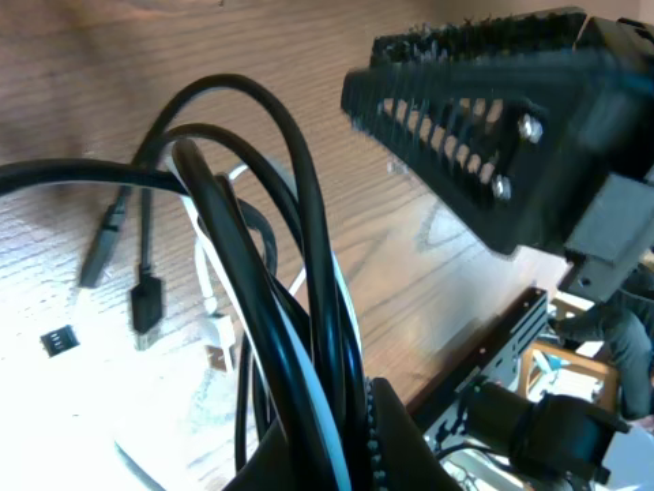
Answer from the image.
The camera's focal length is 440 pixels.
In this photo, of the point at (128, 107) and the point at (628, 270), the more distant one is the point at (128, 107).
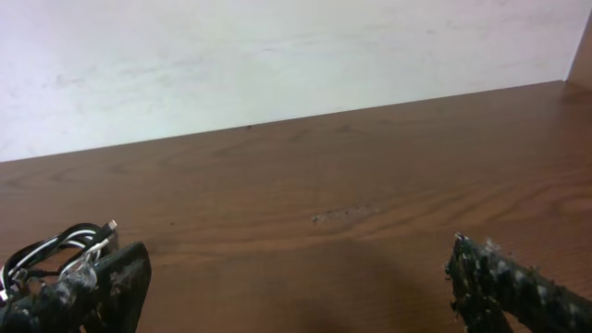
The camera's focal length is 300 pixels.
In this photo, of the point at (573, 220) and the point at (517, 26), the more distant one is the point at (517, 26).
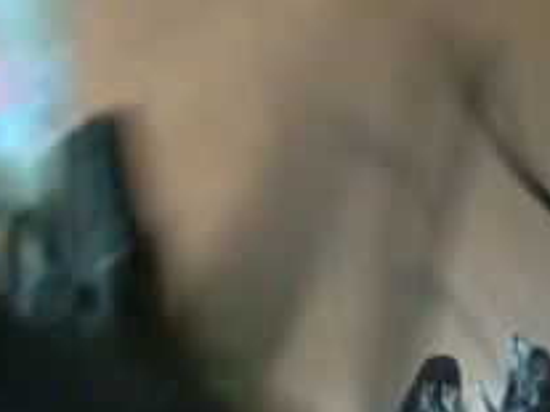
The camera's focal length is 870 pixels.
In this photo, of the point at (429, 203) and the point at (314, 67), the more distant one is the point at (314, 67).
